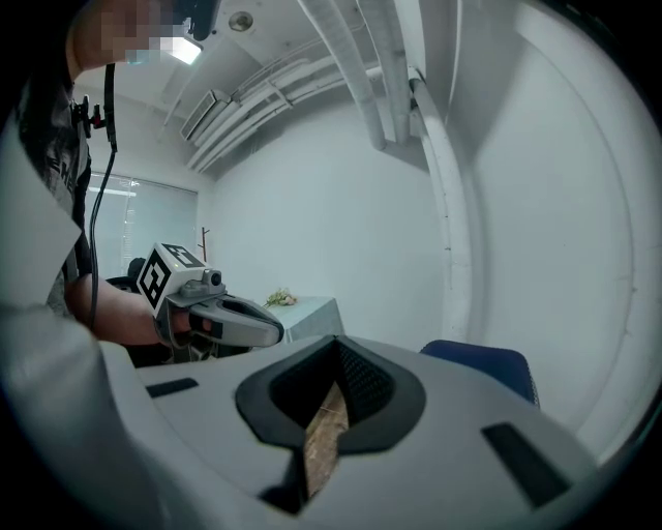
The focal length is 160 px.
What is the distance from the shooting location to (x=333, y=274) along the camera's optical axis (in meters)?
1.334

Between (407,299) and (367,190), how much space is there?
0.907m

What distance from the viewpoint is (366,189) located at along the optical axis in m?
1.186

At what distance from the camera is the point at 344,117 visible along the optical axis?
121.9 centimetres

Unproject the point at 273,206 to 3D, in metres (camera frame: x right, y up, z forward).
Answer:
(-0.660, 0.600, 1.596)

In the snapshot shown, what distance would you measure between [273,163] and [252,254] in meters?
1.118

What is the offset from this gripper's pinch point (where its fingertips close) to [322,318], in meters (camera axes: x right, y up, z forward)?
(-0.078, -0.366, 0.995)

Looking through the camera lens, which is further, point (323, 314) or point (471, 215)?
point (323, 314)

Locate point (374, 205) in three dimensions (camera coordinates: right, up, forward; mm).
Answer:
(323, 438, 1166)

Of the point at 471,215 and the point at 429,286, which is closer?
the point at 471,215

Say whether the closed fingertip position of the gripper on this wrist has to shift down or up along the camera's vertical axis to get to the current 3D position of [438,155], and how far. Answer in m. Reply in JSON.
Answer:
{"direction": "up", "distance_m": 0.525}

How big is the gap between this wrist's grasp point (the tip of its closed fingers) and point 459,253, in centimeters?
67.9

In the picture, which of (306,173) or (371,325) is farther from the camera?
(306,173)

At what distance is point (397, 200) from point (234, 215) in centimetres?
205.8

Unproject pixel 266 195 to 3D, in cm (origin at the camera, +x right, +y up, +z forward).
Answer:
(-78.0, 76.5, 164.3)

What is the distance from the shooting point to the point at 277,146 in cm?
158.1

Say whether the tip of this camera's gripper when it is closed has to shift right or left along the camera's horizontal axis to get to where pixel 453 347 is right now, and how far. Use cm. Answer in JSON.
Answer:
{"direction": "right", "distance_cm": 33.7}

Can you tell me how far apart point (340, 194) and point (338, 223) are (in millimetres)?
255

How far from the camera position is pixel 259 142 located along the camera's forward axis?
1730 mm

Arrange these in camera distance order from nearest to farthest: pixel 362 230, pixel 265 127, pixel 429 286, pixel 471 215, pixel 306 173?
pixel 471 215
pixel 429 286
pixel 362 230
pixel 306 173
pixel 265 127

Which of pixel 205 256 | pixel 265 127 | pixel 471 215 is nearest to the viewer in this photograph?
pixel 471 215

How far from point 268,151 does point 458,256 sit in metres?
2.204

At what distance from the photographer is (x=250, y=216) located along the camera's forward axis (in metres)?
1.762

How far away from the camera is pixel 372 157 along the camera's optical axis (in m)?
1.147

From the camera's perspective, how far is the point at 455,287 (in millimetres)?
558

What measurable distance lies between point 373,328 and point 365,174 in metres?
1.279

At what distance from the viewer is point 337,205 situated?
1.291 metres
